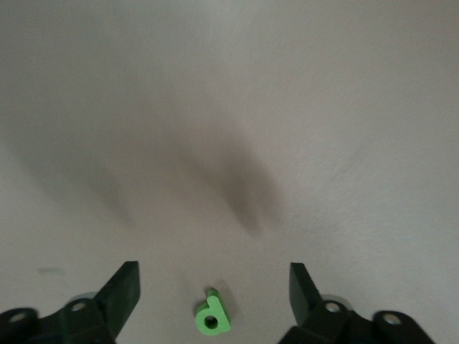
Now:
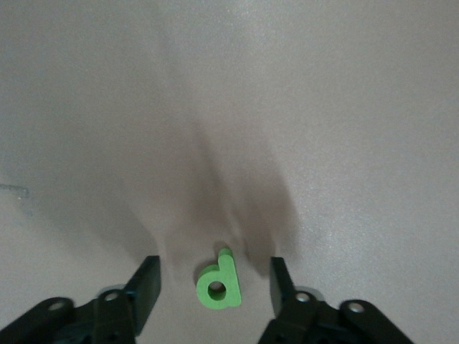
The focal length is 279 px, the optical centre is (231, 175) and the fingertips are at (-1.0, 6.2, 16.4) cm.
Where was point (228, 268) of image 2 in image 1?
[215, 305]
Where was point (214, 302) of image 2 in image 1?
[210, 331]
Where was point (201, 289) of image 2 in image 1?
[199, 323]
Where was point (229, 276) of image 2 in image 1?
[217, 310]
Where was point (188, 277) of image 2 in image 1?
[189, 315]
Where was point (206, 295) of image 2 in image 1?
[204, 326]
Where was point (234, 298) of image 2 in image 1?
[225, 326]
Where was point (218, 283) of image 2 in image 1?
[211, 317]
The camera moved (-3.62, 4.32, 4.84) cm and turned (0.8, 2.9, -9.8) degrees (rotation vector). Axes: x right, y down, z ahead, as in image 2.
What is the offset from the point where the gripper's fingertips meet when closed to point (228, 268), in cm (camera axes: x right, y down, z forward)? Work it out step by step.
In image 1: (215, 305)
Lens distortion: small
Without the rotation = (215, 305) rotated by (-0.8, -2.9, 9.8) degrees = (178, 305)
Disparity in x = 178 − 228 = -50 px
Pixels from centre = 178 − 231 = -53 px
Depth = (focal length × move right − pixels from centre × move ahead) ÷ disparity = (279 × (-3.62) − (-53) × 4.84) ÷ (-50) = (-1009.98 − (-256.52)) ÷ (-50) = -753.46 ÷ (-50) = 15.1 cm
Right of the camera = (x − centre x) × depth ÷ focal length = (228 − 231) × 15.1 ÷ 279 = -0.2 cm
Down from the camera = (y − centre y) × depth ÷ focal length = (268 − 175) × 15.1 ÷ 279 = 5.0 cm
Offset = (right, down, depth) − fingertips = (-0.2, 5.0, 15.1) − (-1.0, 6.2, 16.4) = (0.8, -1.2, -1.3) cm
Would the fingertips close on that exact spot? maybe
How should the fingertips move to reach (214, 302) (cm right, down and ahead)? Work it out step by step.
In image 1: (210, 331)
Lens distortion: small
Without the rotation = (210, 331) rotated by (-0.8, -2.9, 9.8) degrees = (169, 330)
Disparity in x = 169 − 214 = -45 px
Pixels from centre = 169 − 231 = -62 px
Depth = (focal length × move right − pixels from centre × move ahead) ÷ disparity = (279 × (-3.62) − (-62) × 4.84) ÷ (-45) = (-1009.98 − (-300.08)) ÷ (-45) = -709.9 ÷ (-45) = 15.8 cm
Right of the camera = (x − centre x) × depth ÷ focal length = (214 − 231) × 15.8 ÷ 279 = -1.0 cm
Down from the camera = (y − centre y) × depth ÷ focal length = (302 − 175) × 15.8 ÷ 279 = 7.2 cm
Offset = (right, down, depth) − fingertips = (-1.0, 7.2, 15.8) − (-1.0, 6.2, 16.4) = (0.0, 1.0, -0.6) cm
Would the fingertips close on that exact spot? maybe
